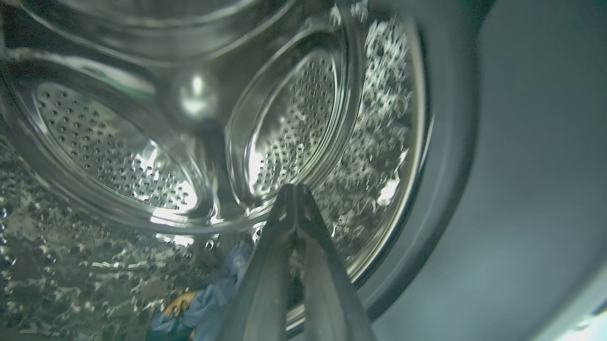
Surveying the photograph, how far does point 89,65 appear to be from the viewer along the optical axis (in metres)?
0.299

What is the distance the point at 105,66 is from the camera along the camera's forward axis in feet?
1.007

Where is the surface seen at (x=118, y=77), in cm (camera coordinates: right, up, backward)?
(-25.9, 12.5, -31.9)

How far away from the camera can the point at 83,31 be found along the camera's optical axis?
0.272 metres

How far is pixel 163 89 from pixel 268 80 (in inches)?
6.12

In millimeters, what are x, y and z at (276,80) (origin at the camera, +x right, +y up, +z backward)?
(-38, 128, -350)

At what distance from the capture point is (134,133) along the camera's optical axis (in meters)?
0.358

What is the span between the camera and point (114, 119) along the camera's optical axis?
0.345 metres

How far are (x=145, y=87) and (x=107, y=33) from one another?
0.078 metres

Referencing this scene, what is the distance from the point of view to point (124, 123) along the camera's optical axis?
0.351 meters

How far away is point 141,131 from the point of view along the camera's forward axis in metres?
0.362

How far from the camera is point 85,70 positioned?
30.0 centimetres

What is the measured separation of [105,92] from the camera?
32.4 centimetres

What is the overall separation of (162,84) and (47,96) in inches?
6.04

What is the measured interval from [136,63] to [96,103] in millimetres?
89

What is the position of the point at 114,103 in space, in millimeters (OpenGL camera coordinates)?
(-278, 93, -336)
